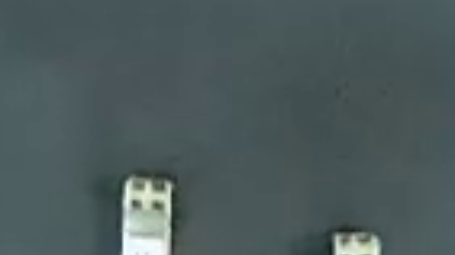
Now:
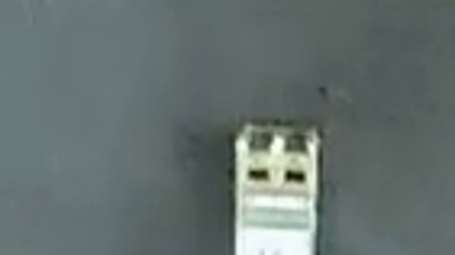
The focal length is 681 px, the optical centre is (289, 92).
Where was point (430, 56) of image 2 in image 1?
[242, 145]
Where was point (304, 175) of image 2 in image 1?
[163, 211]
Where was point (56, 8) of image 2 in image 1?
[18, 103]
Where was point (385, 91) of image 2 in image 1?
[214, 165]
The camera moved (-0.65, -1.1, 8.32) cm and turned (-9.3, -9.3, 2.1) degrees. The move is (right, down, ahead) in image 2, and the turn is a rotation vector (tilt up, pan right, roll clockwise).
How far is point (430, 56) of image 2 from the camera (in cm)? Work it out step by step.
Match in image 1: (242, 145)
Lens distortion: small
Without the rotation = (242, 145) rotated by (9.3, 9.3, -2.1) degrees = (353, 34)
Parallax in x = 353 − 430 = -77 px
Pixels from centre = 353 − 289 = 64 px
Depth = (focal length × move right − pixels from centre × move ahead) / parallax = (681 × (-0.65) − 64 × 8.32) / (-77) = (-442.65 − 532.48) / (-77) = -975.13 / (-77) = 12.7 cm
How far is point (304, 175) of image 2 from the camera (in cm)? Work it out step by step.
Match in image 1: (163, 211)
Lens distortion: small
Without the rotation = (163, 211) rotated by (9.3, 9.3, -2.1) degrees = (278, 100)
Parallax in y = 100 − 175 = -75 px
Pixels from centre = 100 − 92 = 8 px
Depth = (focal length × move down − pixels from centre × move ahead) / parallax = (681 × (-1.1) − 8 × 8.32) / (-75) = (-749.1 − 66.56) / (-75) = -815.66 / (-75) = 10.9 cm
